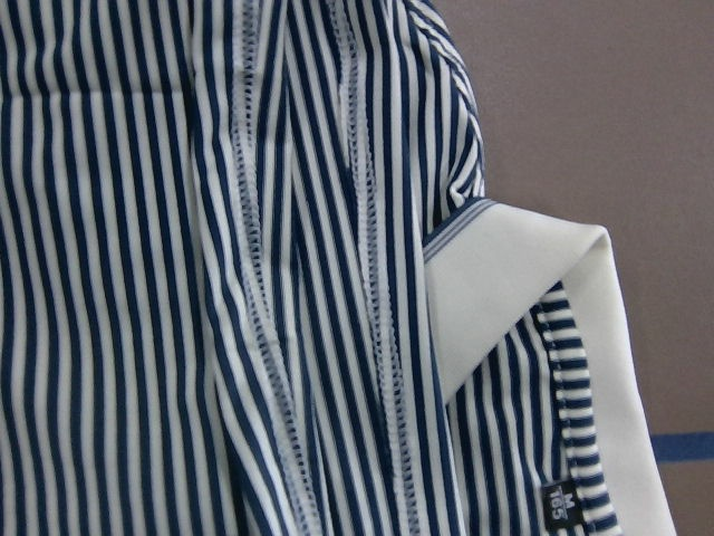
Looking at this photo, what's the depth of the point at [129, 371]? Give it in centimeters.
About 15.7 cm.
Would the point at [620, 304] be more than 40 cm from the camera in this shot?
Nope.
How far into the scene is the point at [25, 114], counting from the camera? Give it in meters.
About 0.162 m.
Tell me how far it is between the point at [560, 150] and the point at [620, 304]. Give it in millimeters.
About 60 mm.
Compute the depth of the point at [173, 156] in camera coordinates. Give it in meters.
About 0.164 m.
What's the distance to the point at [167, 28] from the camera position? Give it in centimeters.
About 16.6 cm.
